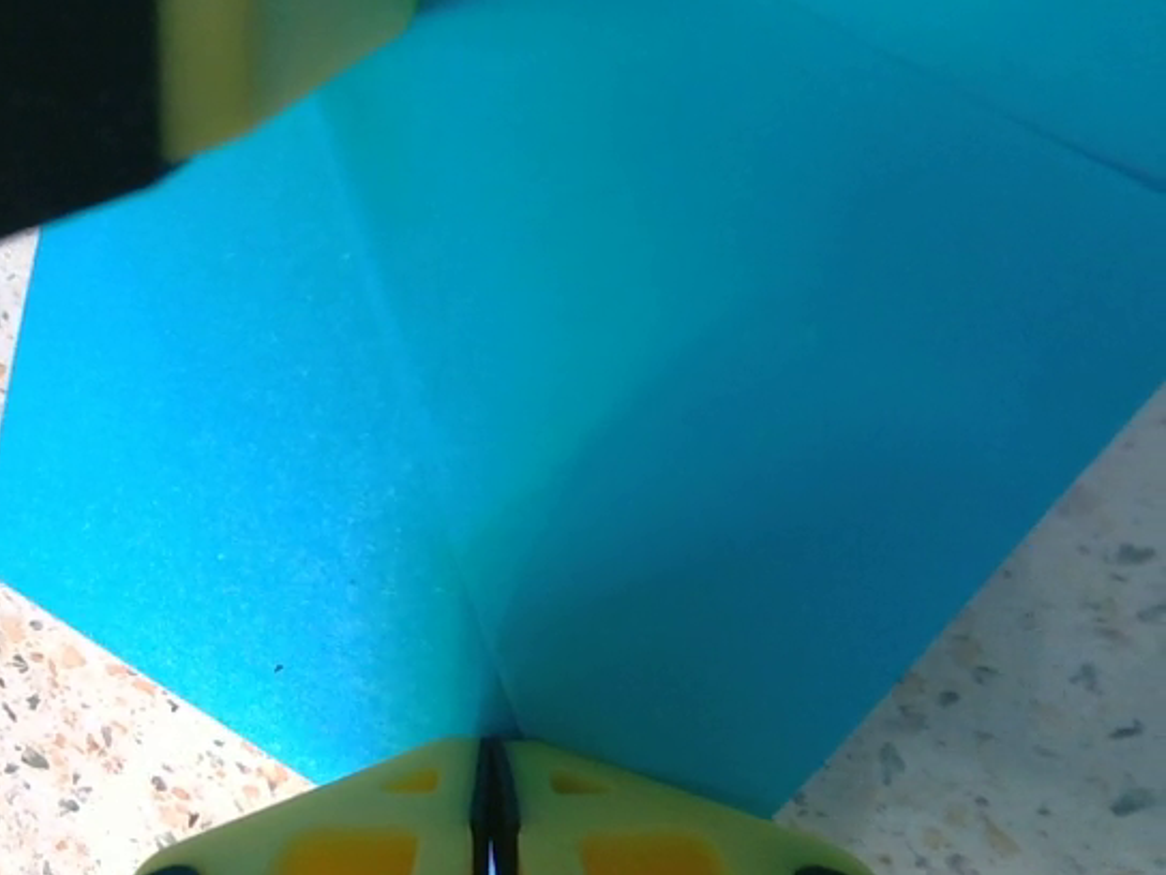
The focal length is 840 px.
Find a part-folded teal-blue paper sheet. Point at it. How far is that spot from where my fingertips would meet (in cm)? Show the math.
Where the fingertips would meet: at (495, 779), depth ~ 9.3 cm
Part-folded teal-blue paper sheet: at (592, 384), depth ~ 7.7 cm
Ahead = object depth - fingertip depth = 7.7 - 9.3 = -1.6 cm
Right of the fingertips ~ 0.9 cm
Down from the fingertips ~ -4.2 cm
Straight-line distance = sqrt(ahead**2 + right**2 + down**2) = sqrt((-1.6)**2 + 0.9**2 + (-4.2)**2) = 4.6 cm
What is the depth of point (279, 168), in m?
0.08
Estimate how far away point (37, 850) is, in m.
0.12
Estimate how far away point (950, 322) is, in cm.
6.6
